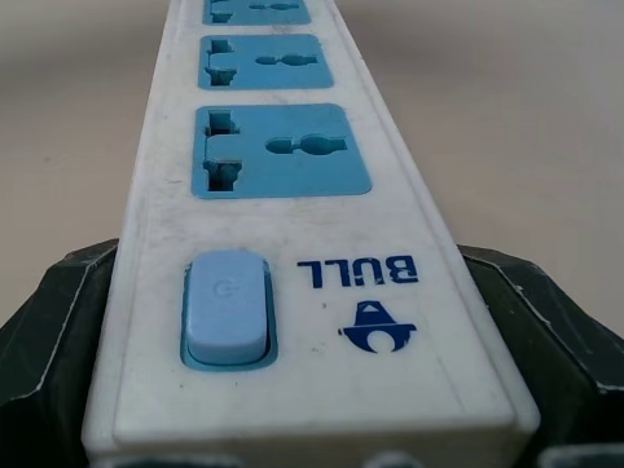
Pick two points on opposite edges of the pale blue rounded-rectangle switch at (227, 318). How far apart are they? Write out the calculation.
Physical size ≈ 1.7 cm
Opposite edges: (227, 250), (227, 367)
Size in the image = 367 − 250 = 117 px
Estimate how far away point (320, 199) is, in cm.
8.7
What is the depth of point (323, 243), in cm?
7.9
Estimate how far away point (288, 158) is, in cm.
9.8
